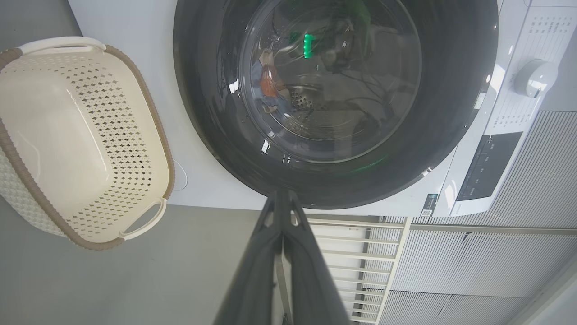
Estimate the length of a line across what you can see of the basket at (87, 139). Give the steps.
Actual span ≈ 29.6 cm
Endpoints: (87, 38), (87, 248)
Span in pixels = 248 - 38 = 210 px
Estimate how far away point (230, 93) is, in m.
0.381
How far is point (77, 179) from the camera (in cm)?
40.8
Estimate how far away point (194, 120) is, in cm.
39.5
